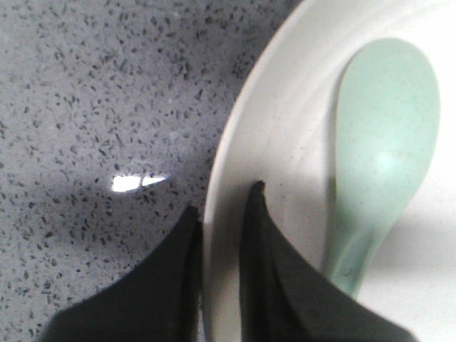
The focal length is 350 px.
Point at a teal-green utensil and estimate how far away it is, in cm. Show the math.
Pixel: (387, 119)
Edges: (377, 249), (393, 39)
Apparent size = sqrt((393 - 377)^2 + (249 - 39)^2) = 211 px
True size: about 8.2 cm
Distance = focal length * true size / apparent size = 350 * 8.2 / 211 = 13.6 cm
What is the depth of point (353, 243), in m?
0.139
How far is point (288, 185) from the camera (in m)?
0.138
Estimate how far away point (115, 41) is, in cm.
13.0
